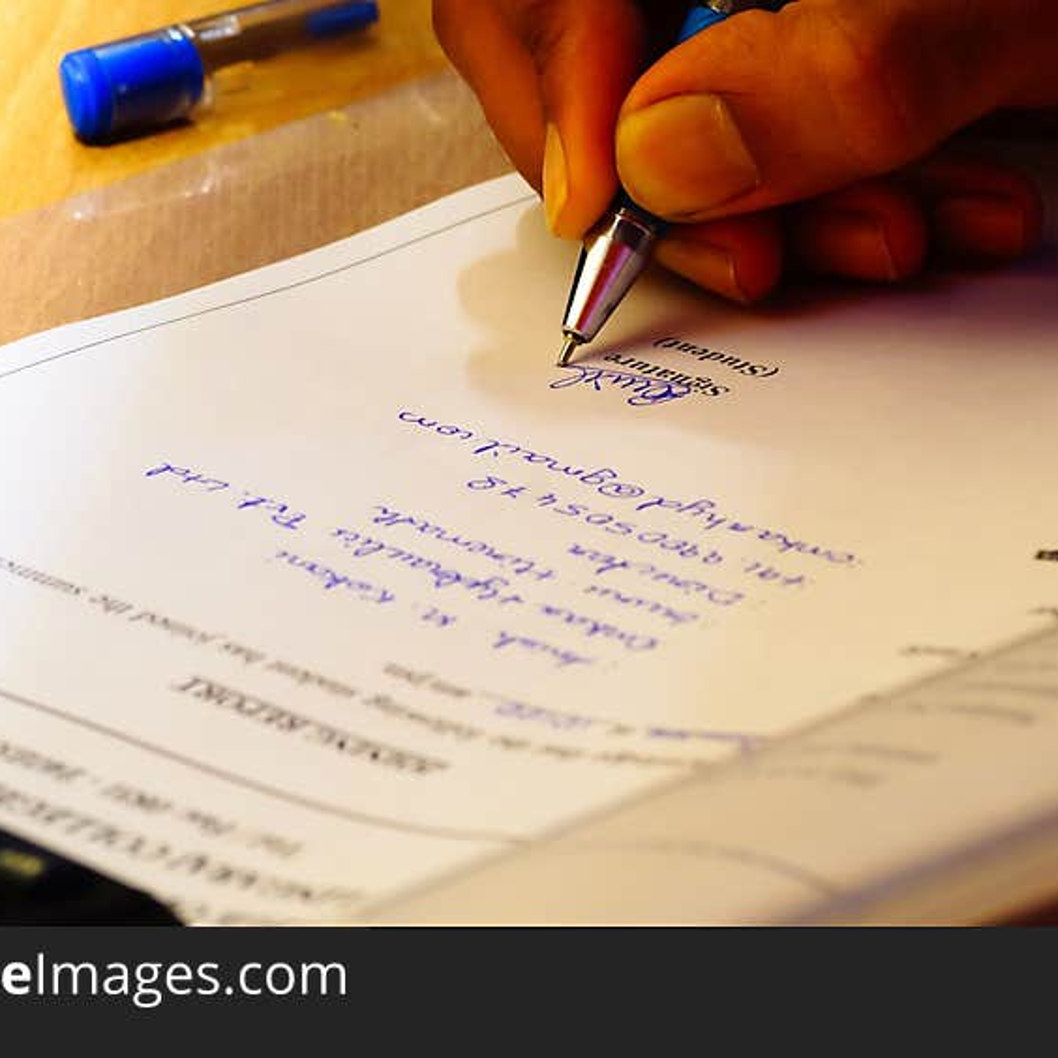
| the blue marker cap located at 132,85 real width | 0.011 m |
